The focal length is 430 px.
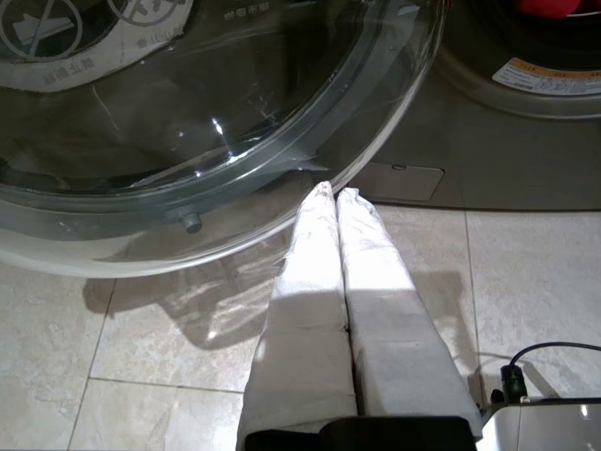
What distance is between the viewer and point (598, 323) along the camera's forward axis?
80.2 cm

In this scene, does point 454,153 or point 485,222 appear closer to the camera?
point 454,153

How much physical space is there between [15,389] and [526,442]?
806 millimetres

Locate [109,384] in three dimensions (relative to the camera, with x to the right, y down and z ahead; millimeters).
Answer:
(-340, 282, 753)

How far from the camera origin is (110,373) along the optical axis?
0.76 metres

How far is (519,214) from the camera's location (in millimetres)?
906

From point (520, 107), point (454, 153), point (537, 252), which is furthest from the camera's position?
point (537, 252)

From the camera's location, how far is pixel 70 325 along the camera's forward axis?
0.80 meters

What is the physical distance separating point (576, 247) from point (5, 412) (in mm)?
1113

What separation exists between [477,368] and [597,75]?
50.1cm

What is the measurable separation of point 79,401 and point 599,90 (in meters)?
0.97

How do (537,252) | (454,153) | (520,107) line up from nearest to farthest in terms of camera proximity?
(520,107), (454,153), (537,252)

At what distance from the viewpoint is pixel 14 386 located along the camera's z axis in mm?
750

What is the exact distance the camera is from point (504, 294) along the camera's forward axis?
2.712 feet

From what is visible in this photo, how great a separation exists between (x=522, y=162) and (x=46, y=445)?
940 millimetres

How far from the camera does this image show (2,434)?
0.72m

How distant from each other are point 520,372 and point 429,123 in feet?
1.24

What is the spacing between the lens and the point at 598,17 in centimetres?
62.9

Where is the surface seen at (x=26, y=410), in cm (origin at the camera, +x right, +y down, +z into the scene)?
(-47.8, 32.2, 73.3)

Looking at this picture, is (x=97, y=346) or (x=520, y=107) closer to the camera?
(x=520, y=107)

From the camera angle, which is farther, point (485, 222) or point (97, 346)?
point (485, 222)

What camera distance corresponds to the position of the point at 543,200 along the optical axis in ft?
2.81

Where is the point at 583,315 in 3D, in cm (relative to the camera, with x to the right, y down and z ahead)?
(52.9, 16.8, 81.0)
